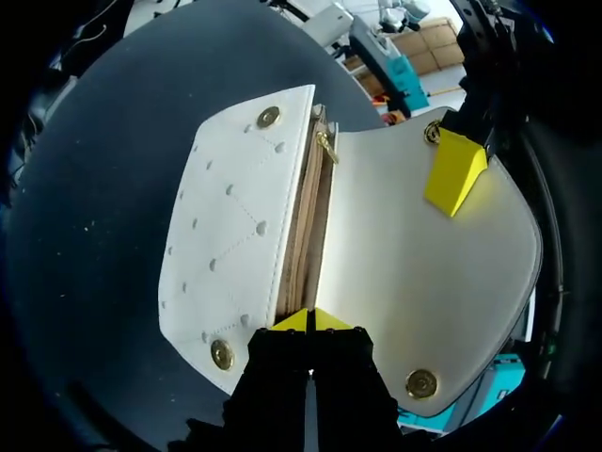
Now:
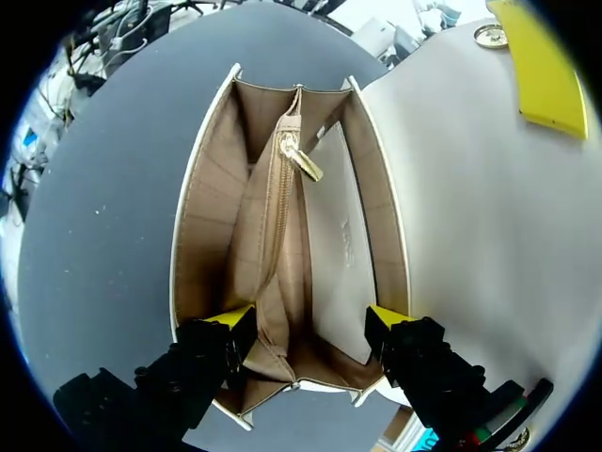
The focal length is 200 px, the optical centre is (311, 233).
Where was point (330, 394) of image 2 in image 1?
hidden
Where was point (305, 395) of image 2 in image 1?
hidden
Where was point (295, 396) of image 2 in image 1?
hidden
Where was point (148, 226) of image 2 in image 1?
[141, 236]
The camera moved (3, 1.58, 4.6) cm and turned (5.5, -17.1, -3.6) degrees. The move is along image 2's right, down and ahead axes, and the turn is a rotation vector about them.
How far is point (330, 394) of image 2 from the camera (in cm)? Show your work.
In image 1: hidden, so can't triangulate
Depth: about 19.8 cm
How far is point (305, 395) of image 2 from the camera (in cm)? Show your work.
In image 1: hidden, so can't triangulate
Depth: about 18.1 cm
